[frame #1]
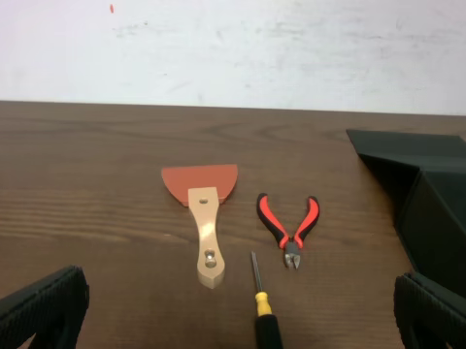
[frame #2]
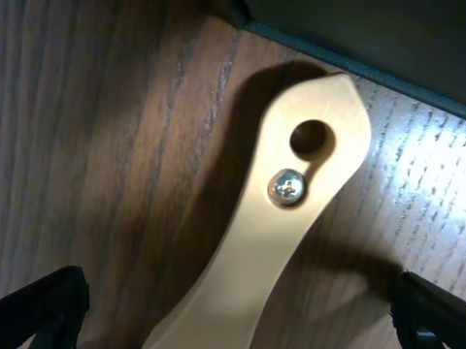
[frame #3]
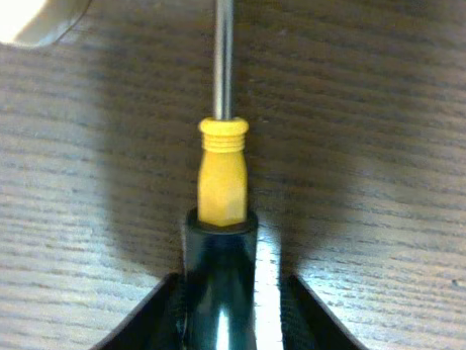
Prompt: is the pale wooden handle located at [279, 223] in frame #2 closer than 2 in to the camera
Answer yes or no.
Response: No.

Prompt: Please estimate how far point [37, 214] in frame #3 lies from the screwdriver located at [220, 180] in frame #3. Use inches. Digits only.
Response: 2.2

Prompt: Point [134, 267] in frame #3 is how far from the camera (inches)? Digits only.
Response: 3.9

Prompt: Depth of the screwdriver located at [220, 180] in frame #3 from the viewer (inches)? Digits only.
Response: 3.0

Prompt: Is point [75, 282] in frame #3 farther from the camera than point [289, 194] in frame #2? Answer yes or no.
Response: Yes.

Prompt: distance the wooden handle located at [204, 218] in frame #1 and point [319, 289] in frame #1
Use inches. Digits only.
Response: 5.3

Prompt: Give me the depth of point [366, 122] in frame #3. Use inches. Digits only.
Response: 3.3

